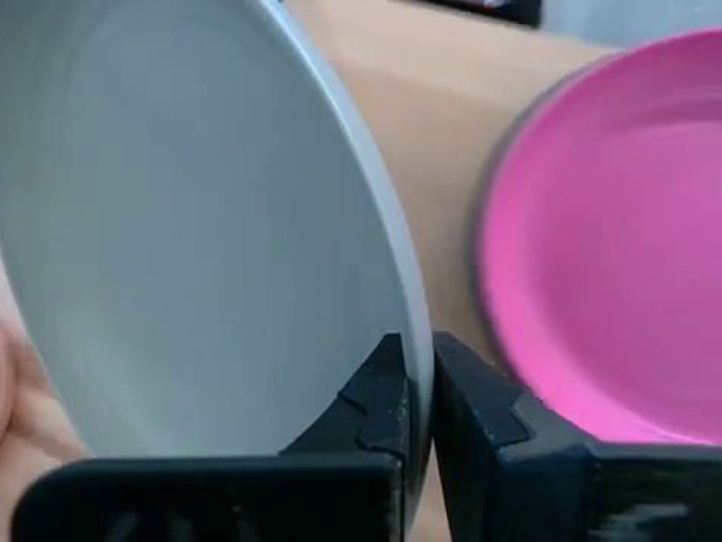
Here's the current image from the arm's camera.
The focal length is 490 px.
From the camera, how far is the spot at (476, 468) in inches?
2.7 in

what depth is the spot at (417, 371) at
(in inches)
3.3 in

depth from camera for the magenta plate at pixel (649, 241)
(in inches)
8.5 in

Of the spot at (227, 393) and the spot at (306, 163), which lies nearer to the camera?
the spot at (306, 163)

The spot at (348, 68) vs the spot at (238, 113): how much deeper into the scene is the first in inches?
6.4 in

